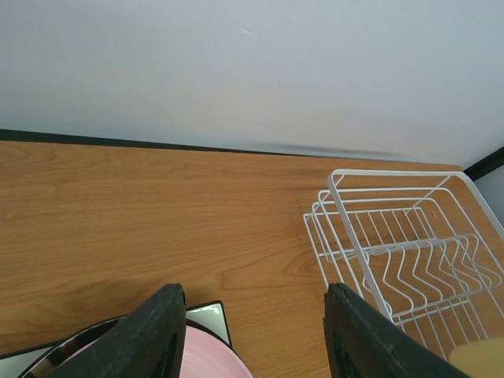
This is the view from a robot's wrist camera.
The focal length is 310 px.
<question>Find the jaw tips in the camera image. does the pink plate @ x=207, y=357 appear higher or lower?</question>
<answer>lower</answer>
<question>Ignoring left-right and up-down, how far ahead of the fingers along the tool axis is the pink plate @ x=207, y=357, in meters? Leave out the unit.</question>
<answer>0.11</answer>
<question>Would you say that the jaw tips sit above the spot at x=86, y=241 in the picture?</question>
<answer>no</answer>
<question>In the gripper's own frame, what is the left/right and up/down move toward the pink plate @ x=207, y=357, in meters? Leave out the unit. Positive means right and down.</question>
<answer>[-0.04, 0.18]</answer>
